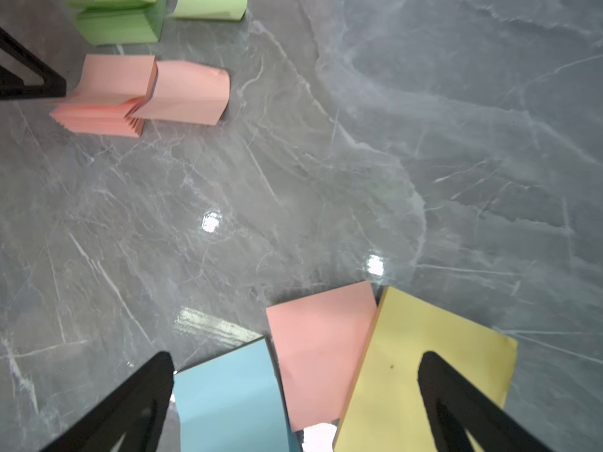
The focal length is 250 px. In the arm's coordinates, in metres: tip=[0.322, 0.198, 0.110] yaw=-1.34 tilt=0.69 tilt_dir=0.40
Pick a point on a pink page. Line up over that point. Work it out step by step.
Pink page: pixel (320, 325)
Where the gripper would land: (314, 325)
Error right in the picture ~ 0.004 m
Error up in the picture ~ 0.000 m
Picture right, in the arm's axes = (cos(yaw), sin(yaw)) = (cos(-1.34), sin(-1.34)) = (0.229, -0.973)
Picture up, in the arm's axes = (-sin(yaw), cos(yaw)) = (0.973, 0.229)
Move = error right * picture right + error up * picture up = 0.004 * (0.229, -0.973) + 0.000 * (0.973, 0.229) = (0.001, -0.004) m
Target = tip + move = (0.322, 0.198) + (0.001, -0.004) = (0.323, 0.194) m
Length of the move = sqrt(0.001**2 + (-0.004)**2) = 0.004 m
Already lined up (within 0.02 m)? 0.004 < 0.02, so yes
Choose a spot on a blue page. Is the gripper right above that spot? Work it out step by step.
Blue page: pixel (229, 405)
Where the gripper would land: (314, 325)
Error right in the picture ~ -0.060 m
Error up in the picture ~ -0.052 m
Picture right, in the arm's axes = (cos(yaw), sin(yaw)) = (cos(-1.34), sin(-1.34)) = (0.229, -0.973)
Picture up, in the arm's axes = (-sin(yaw), cos(yaw)) = (0.973, 0.229)
Move = error right * picture right + error up * picture up = -0.060 * (0.229, -0.973) + (-0.052) * (0.973, 0.229) = (-0.064, 0.046) m
Target = tip + move = (0.322, 0.198) + (-0.064, 0.046) = (0.258, 0.244) m
Length of the move = sqrt((-0.064)**2 + 0.046**2) = 0.079 m
Lined up (within 0.02 m)? 0.079 >= 0.02, so no
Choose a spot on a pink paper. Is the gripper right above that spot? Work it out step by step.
Pink paper: pixel (189, 98)
Where the gripper would land: (314, 325)
Error right in the picture ~ -0.115 m
Error up in the picture ~ 0.183 m
Picture right, in the arm's axes = (cos(yaw), sin(yaw)) = (cos(-1.34), sin(-1.34)) = (0.229, -0.973)
Picture up, in the arm's axes = (-sin(yaw), cos(yaw)) = (0.973, 0.229)
Move = error right * picture right + error up * picture up = -0.115 * (0.229, -0.973) + 0.183 * (0.973, 0.229) = (0.152, 0.154) m
Target = tip + move = (0.322, 0.198) + (0.152, 0.154) = (0.474, 0.352) m
Length of the move = sqrt(0.152**2 + 0.154**2) = 0.216 m
Lined up (within 0.02 m)? 0.216 >= 0.02, so no
